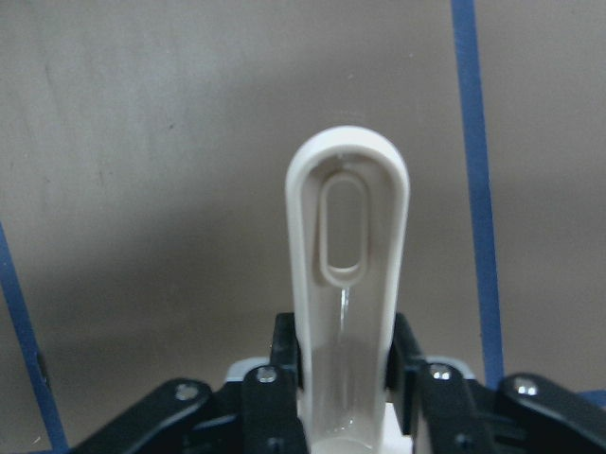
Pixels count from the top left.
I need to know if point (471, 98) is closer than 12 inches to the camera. yes
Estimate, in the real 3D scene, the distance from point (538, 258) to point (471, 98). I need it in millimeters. 82
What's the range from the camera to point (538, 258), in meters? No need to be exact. 0.21
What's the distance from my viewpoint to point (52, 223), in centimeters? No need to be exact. 22
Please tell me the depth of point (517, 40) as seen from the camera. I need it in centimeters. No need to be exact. 19
